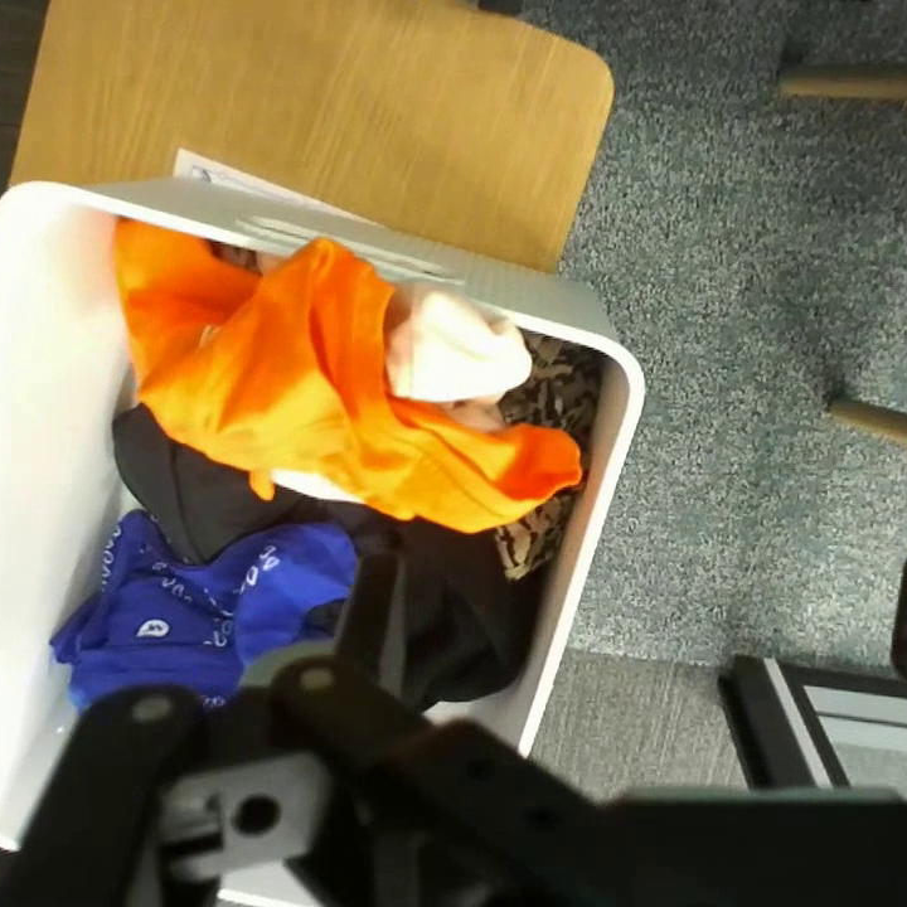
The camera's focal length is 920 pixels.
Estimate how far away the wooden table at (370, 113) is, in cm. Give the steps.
Actual size ≈ 32.4 cm
Opposite edges: (39, 58), (596, 151)
Apparent size = √((596 − 39)² + (151 − 58)²) = 565 px
Distance from the camera = focal length × actual size ÷ apparent size = 920 × 32.4 ÷ 565 = 52.8 cm
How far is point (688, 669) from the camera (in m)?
1.372
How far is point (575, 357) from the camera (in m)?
0.452
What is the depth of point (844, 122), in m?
1.107
